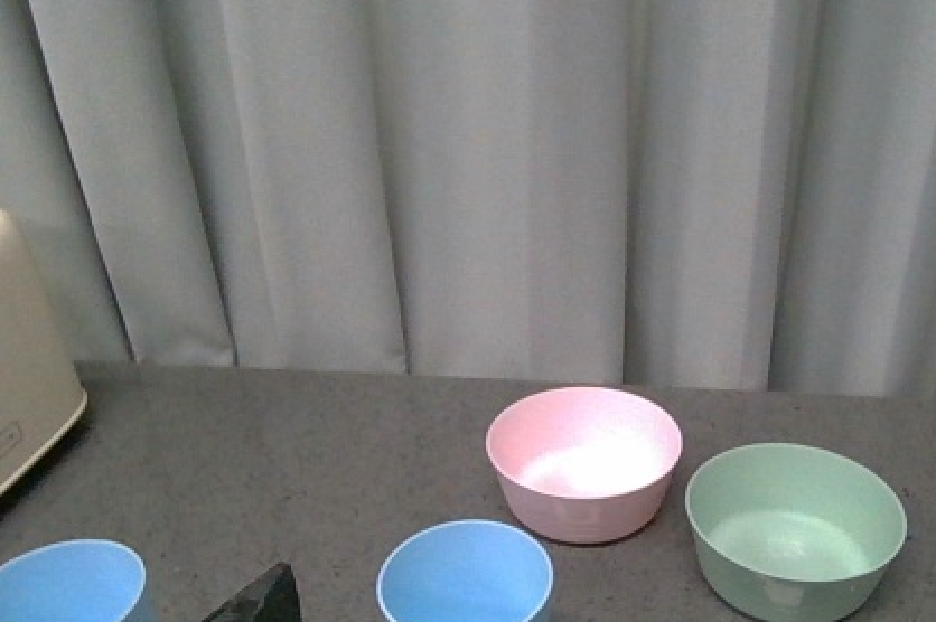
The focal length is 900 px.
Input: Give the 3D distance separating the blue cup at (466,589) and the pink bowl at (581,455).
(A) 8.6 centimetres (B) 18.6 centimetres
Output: B
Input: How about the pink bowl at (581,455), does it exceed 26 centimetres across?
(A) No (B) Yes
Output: A
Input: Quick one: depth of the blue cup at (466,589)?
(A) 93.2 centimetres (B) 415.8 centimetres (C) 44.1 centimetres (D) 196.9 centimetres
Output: C
